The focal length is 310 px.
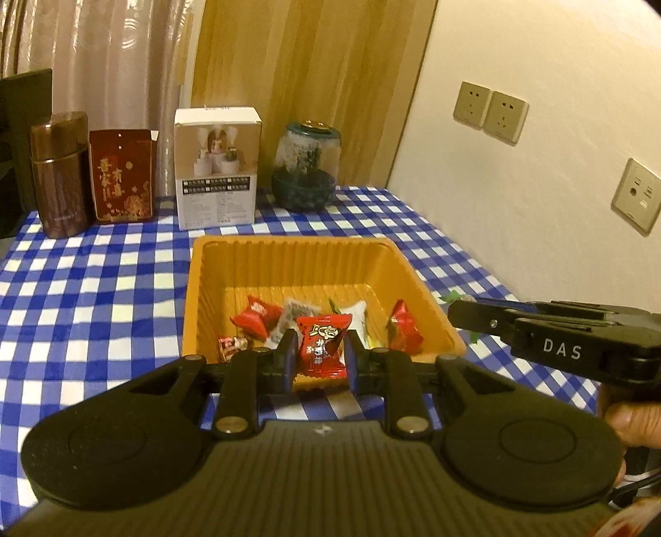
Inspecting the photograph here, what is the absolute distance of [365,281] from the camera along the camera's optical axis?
45.0cm

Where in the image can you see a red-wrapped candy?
[324,331]

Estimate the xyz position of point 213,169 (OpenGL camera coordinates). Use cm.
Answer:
(-16.8, 14.1, -43.9)

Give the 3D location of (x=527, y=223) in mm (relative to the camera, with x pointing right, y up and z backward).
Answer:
(372, 71, -472)

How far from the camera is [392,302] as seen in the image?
401mm

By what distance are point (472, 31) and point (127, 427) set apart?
76.6 cm

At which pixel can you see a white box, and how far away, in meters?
(217, 165), 0.438 meters

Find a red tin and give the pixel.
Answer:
(122, 178)

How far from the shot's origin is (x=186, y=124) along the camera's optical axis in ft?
1.25

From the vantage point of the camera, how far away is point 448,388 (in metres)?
0.08

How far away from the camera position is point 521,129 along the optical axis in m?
0.44

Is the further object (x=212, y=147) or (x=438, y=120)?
(x=438, y=120)

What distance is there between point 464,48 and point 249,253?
0.61 metres

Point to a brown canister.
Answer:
(60, 174)

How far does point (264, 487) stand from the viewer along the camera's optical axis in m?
0.04

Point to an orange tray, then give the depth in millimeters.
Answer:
(289,242), 393 millimeters

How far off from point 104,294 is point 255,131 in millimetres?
315

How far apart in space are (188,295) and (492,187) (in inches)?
21.86

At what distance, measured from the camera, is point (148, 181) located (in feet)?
1.41

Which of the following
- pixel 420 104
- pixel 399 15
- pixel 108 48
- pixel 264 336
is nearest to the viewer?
pixel 264 336

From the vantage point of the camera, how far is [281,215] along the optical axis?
0.57m

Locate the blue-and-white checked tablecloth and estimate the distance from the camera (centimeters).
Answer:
(103,289), 32.9 centimeters

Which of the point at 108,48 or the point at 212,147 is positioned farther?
the point at 108,48
